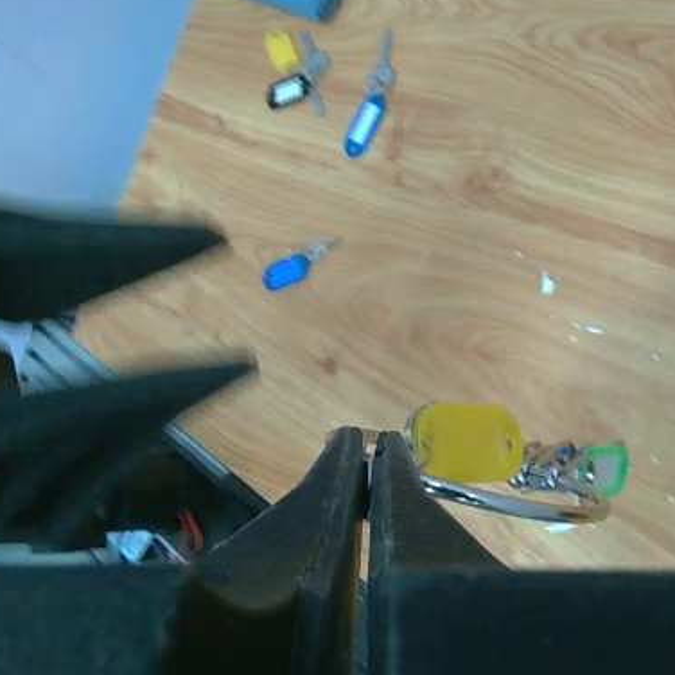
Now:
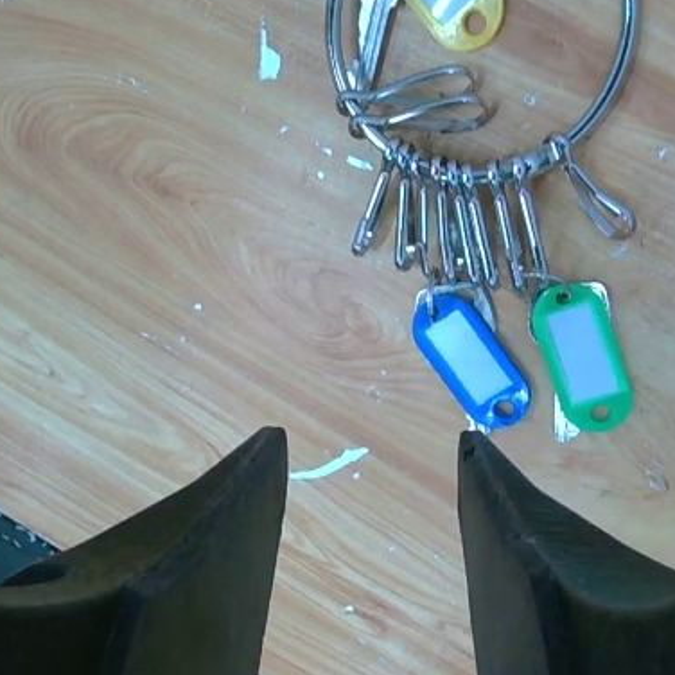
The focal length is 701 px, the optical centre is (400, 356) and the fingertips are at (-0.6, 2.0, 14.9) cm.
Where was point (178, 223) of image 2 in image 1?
[492, 373]
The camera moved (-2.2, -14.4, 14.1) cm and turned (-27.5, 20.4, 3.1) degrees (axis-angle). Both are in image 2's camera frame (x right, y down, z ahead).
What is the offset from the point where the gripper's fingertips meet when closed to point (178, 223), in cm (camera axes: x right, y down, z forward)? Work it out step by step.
Match in image 1: (492, 373)
Lens distortion: small
With the camera's turn undone = (492, 373) rotated by (27.5, -20.4, -3.1) degrees = (220, 7)
Shift in y = 7 - 223 = -216 px
Pixels from centre = 7 - 356 = -349 px
Depth = (focal length × move down - pixels from centre × move ahead) / shift = (701 × (-14.4) - (-349) × 14.1) / (-216) = (-10094.4 - (-4920.9)) / (-216) = -5173.5 / (-216) = 24.0 cm
Right of the camera = (x - centre x) × depth / focal length = (178 - 400) × 24.0 / 701 = -7.6 cm
Down from the camera = (y - centre y) × depth / focal length = (223 - 356) × 24.0 / 701 = -4.6 cm
Offset = (right, down, depth) - fingertips = (-7.6, -4.6, 24.0) - (-0.6, 2.0, 14.9) = (-7.0, -6.6, 9.1) cm
Would the fingertips close on that exact spot? no
